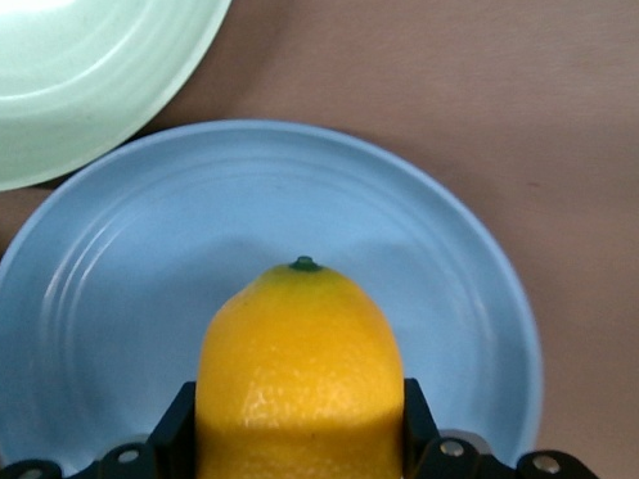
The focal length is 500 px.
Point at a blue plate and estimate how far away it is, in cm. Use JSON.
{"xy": [108, 288], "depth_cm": 17.7}
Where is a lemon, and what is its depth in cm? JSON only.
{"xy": [300, 398], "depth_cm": 11.9}
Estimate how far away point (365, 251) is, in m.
0.174
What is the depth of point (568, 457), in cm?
10.6
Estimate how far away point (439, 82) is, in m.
0.174
